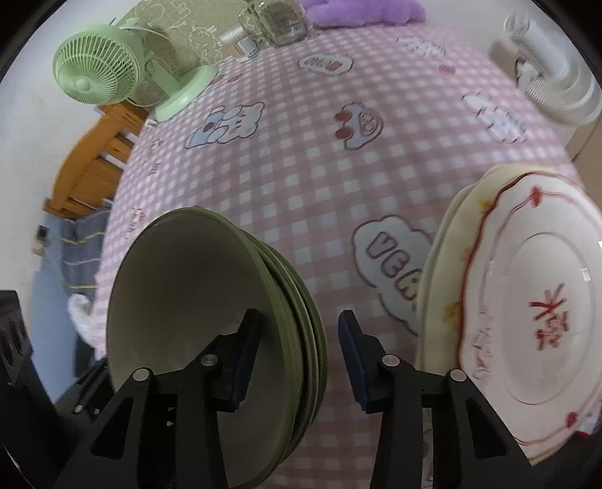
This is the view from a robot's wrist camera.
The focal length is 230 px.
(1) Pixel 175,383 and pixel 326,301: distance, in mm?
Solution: 116 mm.
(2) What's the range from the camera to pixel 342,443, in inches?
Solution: 5.0 in.
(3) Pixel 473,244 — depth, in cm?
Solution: 9.1 cm.
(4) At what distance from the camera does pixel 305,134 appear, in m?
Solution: 0.207 m.
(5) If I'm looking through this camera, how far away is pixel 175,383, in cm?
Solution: 6.5 cm.
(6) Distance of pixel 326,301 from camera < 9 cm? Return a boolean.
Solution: False
